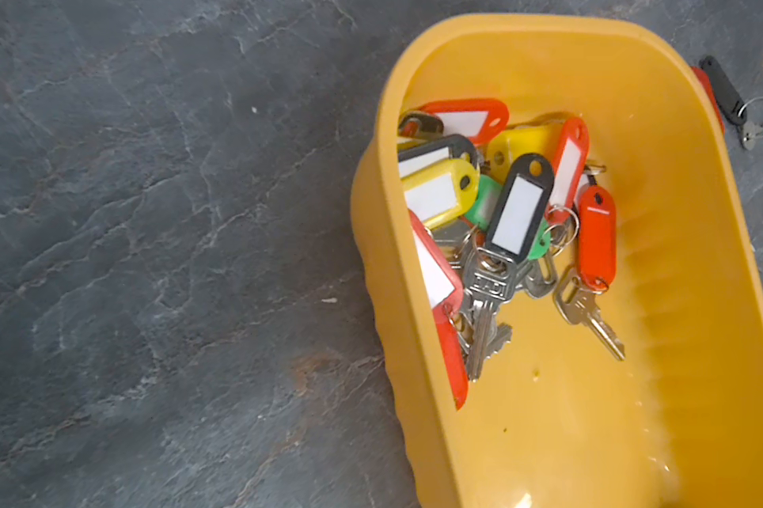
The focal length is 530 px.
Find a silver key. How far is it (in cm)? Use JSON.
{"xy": [574, 297], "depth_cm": 25.6}
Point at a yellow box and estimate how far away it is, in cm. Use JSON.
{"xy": [632, 468], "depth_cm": 26.5}
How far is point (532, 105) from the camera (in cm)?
24.0
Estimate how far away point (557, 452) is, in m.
0.244
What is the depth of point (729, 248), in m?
0.234
